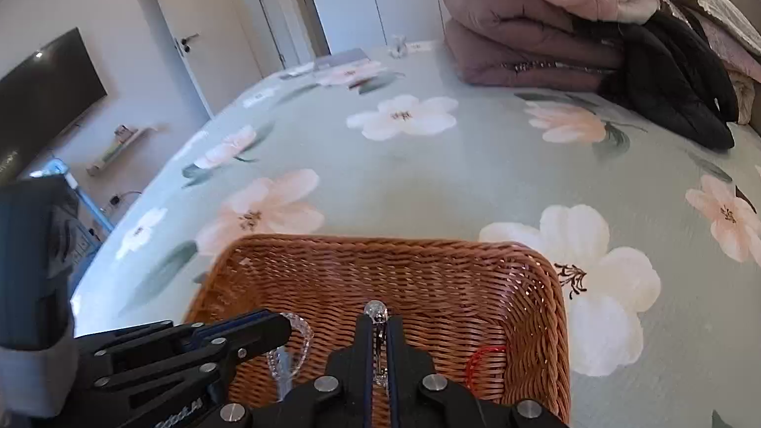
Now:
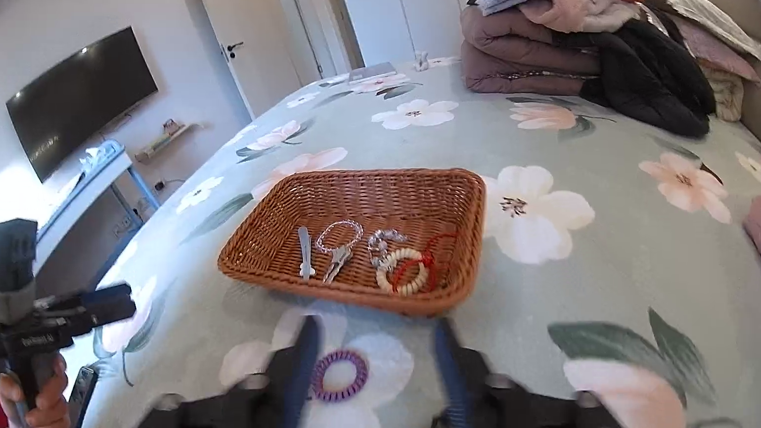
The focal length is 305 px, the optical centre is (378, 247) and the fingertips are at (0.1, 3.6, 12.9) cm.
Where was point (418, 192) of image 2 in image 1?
[445, 278]
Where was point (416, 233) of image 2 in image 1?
[446, 342]
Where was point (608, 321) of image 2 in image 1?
out of view
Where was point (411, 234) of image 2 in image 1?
[440, 345]
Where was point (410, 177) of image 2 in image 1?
[432, 257]
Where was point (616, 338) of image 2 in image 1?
out of view
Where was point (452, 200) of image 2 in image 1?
[498, 292]
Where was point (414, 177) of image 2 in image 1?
[439, 257]
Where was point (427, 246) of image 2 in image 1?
[467, 376]
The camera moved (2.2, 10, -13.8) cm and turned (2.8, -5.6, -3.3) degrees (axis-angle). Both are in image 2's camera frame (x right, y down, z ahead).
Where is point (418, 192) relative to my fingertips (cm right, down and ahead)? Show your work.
In image 1: (445, 278)
Lens distortion: small
Without the rotation = (445, 278) rotated by (-2.8, 5.6, 3.3) degrees = (475, 299)
Parallax in y = 299 - 192 = 107 px
Pixels from centre = 299 - 247 = 52 px
Depth = (focal length * move down - pixels from centre * move ahead) / parallax = (305 * 10 - 52 * (-13.8)) / 107 = (3050 - (-717.6)) / 107 = 3767.6 / 107 = 35.2 cm
Right of the camera = (x - centre x) * depth / focal length = (418 - 378) * 35.2 / 305 = 4.6 cm
Down from the camera = (y - centre y) * depth / focal length = (192 - 247) * 35.2 / 305 = -6.3 cm
From the fingertips = (right, down, depth) - fingertips = (4.6, -6.3, 35.2) - (0.1, 3.6, 12.9) = (4.5, -9.9, 22.3) cm
Between the fingers? no
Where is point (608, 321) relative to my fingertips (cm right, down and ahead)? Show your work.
In image 1: out of view, so can't triangulate
Depth by eye ~ 21.3 cm
Right of the camera ~ 21.0 cm
Down from the camera ~ 6.7 cm
From the fingertips = (right, down, depth) - fingertips = (21.0, 6.7, 21.3) - (0.1, 3.6, 12.9) = (20.9, 3.1, 8.4) cm
Between the fingers? no
